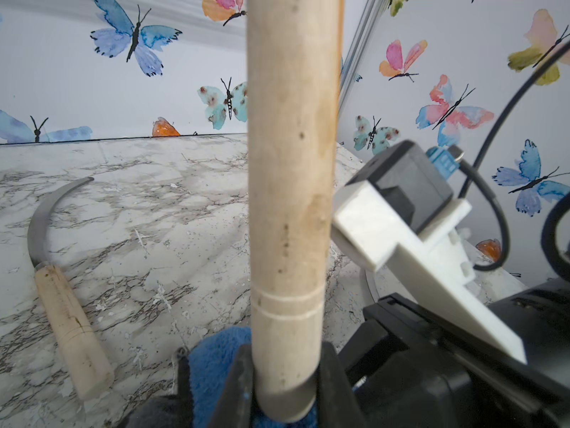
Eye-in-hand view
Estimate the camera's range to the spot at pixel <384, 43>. It's 659 millimeters away.
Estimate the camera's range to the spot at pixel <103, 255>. It's 270 millimeters away.
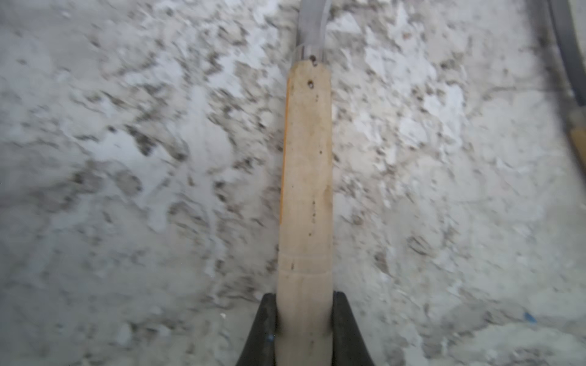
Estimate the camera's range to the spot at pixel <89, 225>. It's 101 millimeters away.
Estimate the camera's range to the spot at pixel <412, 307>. It's 103 millimeters away.
